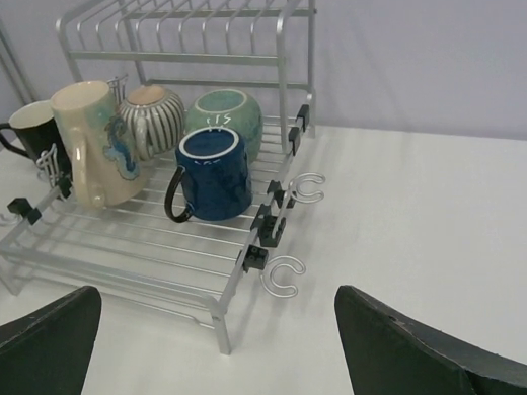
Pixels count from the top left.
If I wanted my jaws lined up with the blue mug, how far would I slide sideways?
1.2 cm left
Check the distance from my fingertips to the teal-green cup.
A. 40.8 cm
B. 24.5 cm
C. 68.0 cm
A
